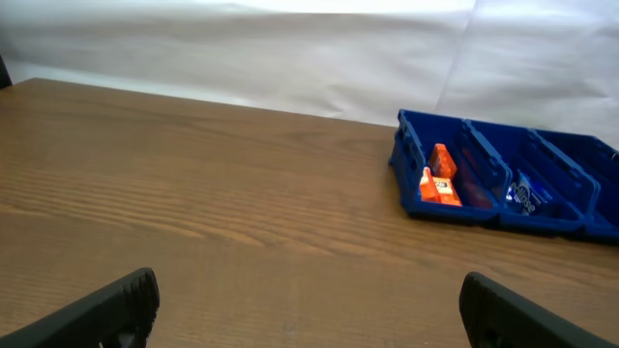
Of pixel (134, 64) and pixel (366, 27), pixel (366, 27) is higher.
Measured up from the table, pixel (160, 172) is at 0 mm.
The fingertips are 162 mm off the table.
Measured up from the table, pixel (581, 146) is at 63 mm.
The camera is 245 mm above the table.
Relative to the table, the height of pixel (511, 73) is 126 mm.
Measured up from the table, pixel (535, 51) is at 165 mm.
